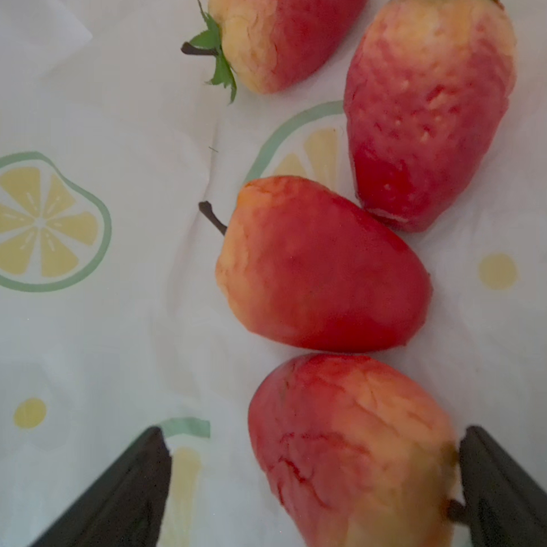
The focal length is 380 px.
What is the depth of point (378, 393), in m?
0.103
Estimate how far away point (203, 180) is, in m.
0.190
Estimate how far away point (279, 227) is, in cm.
12.1
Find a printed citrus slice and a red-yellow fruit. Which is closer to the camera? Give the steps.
Printed citrus slice: pixel (54, 246), depth ≈ 20.4 cm
Red-yellow fruit: pixel (352, 434), depth ≈ 9.6 cm
Depths: 9.6 < 20.4
Closer to the camera: red-yellow fruit
